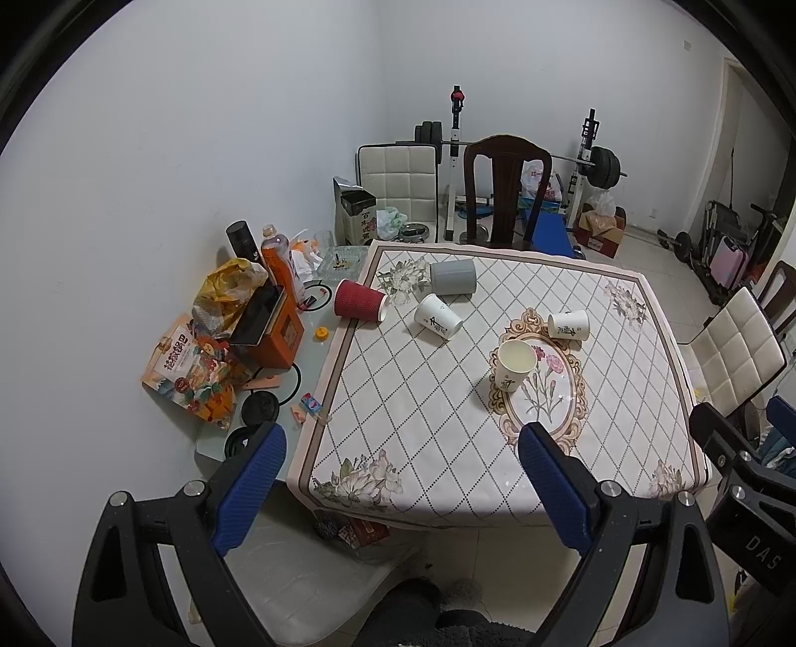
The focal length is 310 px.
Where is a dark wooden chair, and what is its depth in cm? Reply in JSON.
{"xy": [505, 189], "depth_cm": 126.9}
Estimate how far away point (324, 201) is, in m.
1.137
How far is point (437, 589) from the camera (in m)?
0.756
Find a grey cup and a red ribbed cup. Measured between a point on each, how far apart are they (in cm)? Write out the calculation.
Grey cup: pixel (453, 277), depth: about 70.1 cm
Red ribbed cup: pixel (359, 300), depth: about 67.1 cm
Difference across the image: about 22.2 cm
Depth difference = 70.1 - 67.1 = 3.0 cm
Distance = sqrt(difference across the image^2 + depth difference^2) = sqrt(22.2^2 + 3.0^2) = 22.4 cm
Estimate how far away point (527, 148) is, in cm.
112.3
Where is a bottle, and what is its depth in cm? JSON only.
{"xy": [276, 257], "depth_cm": 64.1}
